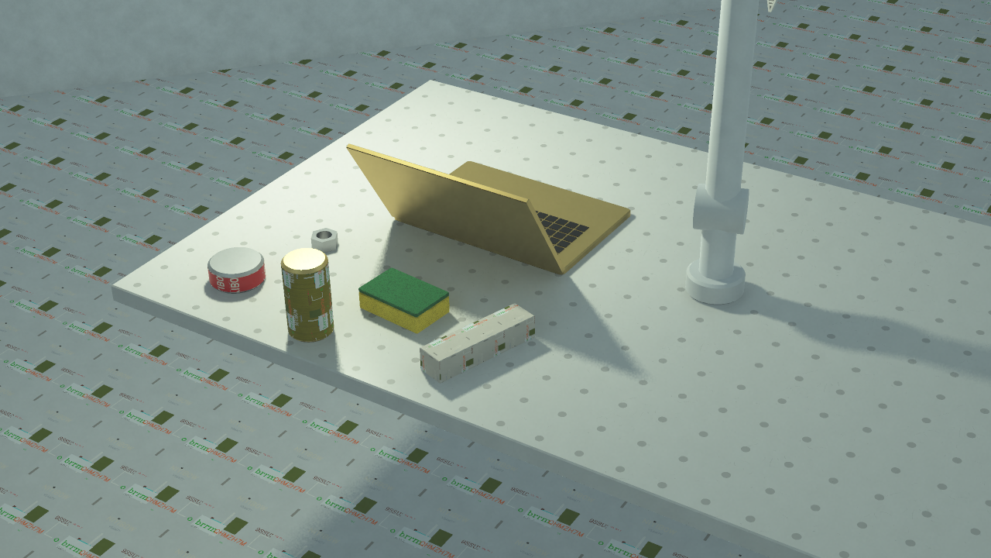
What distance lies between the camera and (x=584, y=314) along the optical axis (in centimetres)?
213.8

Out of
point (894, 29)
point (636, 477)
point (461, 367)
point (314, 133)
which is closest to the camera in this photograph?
point (636, 477)

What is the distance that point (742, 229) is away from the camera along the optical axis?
208.6cm

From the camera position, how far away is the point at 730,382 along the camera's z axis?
78.49 inches

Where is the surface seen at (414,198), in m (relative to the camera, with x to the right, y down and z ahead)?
(-0.124, -0.124, 2.251)

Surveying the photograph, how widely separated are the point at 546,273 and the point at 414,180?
9.67 inches

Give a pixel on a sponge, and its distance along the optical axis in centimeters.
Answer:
[404,300], 211.2 centimeters

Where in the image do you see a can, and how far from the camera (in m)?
[236, 270], 2.187 m

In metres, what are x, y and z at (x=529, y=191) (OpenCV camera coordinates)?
(0.056, -0.146, 2.427)

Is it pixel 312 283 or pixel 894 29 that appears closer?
pixel 312 283

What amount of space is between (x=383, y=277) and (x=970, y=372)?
33.16 inches

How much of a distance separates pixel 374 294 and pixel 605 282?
0.353m

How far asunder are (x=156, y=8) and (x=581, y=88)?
141.5cm

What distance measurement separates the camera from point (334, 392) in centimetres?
342.2

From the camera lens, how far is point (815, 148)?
4425 millimetres

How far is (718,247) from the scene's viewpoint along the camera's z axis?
2.118 m

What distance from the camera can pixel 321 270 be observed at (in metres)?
2.032

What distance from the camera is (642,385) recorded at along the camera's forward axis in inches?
78.36

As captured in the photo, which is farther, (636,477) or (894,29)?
(894,29)
